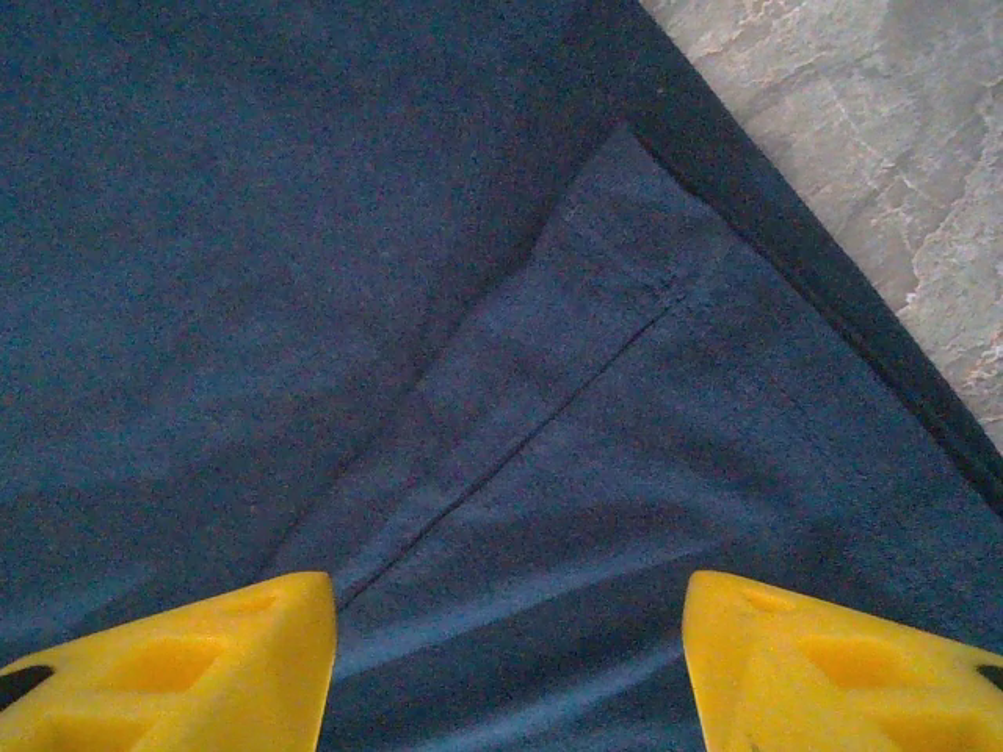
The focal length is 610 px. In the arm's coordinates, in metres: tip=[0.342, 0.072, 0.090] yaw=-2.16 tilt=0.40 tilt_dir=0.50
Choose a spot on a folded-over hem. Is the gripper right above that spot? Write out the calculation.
Folded-over hem: pixel (627, 312)
Where the gripper would land: (607, 434)
Offset right in the image ≈ 0.004 m
Offset up in the image ≈ 0.032 m
Image right, in the arm's axes = (cos(yaw), sin(yaw)) = (cos(-2.16), sin(-2.16)) = (-0.556, -0.831)
Image up, in the arm's axes = (-sin(yaw), cos(yaw)) = (0.831, -0.556)
Move = offset right × image right + offset up × image up = 0.004 × (-0.556, -0.831) + 0.032 × (0.831, -0.556) = (0.024, -0.021) m
New position = tip + move = (0.342, 0.072) + (0.024, -0.021) = (0.366, 0.051) m
Distance to move = √(0.024² + (-0.021)²) = 0.032 m
Lined up (within 0.02 m)? 0.032 ≥ 0.02, so no
